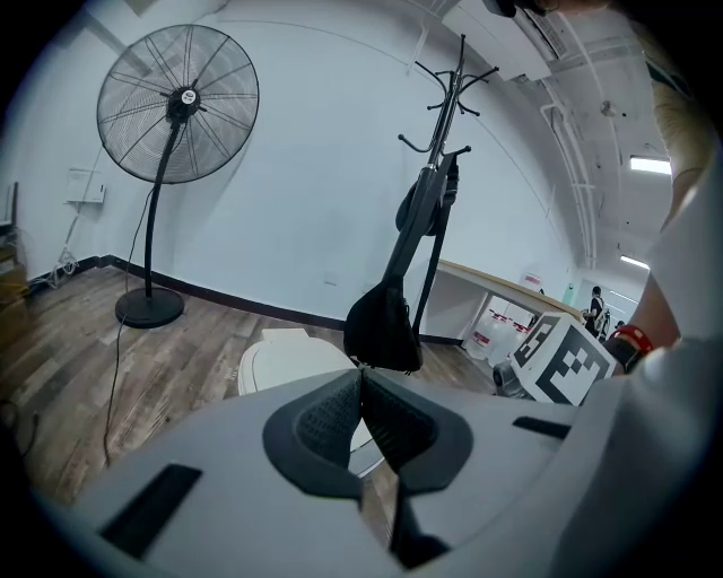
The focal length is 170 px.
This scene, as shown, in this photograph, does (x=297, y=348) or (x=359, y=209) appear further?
(x=359, y=209)

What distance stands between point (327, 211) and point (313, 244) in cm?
22.2

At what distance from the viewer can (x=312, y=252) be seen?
1.056 m

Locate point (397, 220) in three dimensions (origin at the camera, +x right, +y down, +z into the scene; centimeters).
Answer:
(13.0, -23.9, 59.8)

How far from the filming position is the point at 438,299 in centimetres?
148.6

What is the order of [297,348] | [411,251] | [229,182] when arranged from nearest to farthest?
[297,348]
[411,251]
[229,182]

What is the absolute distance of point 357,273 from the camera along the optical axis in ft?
3.896

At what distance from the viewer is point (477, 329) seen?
1.712 meters

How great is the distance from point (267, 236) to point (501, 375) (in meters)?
1.152

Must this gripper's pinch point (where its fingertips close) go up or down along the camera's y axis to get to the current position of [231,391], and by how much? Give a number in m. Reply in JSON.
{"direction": "down", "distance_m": 0.353}

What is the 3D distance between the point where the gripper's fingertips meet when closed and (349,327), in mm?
412

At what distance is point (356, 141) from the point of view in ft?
2.971

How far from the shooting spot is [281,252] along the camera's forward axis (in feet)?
3.283

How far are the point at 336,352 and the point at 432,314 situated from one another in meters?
1.356

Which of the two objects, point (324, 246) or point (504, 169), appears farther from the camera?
point (504, 169)

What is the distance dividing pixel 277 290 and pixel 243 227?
45.2cm

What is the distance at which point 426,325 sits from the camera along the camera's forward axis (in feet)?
5.062

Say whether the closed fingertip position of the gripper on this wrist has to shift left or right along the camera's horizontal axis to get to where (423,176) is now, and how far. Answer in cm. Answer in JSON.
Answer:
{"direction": "right", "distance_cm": 21.2}

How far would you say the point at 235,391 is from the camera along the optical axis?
1.683 feet

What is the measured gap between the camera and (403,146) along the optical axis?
990 mm

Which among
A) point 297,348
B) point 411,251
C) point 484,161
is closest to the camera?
point 297,348

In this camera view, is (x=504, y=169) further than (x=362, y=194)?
Yes

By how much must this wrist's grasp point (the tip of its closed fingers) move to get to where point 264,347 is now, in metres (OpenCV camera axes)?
(-0.195, 0.065, 0.186)

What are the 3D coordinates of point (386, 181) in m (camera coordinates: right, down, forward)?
(0.170, -0.706, 1.043)

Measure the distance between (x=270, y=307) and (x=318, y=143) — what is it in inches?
43.09

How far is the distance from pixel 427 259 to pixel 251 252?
126.7 cm

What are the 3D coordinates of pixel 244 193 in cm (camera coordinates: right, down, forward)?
(-69.0, -54.6, 82.6)
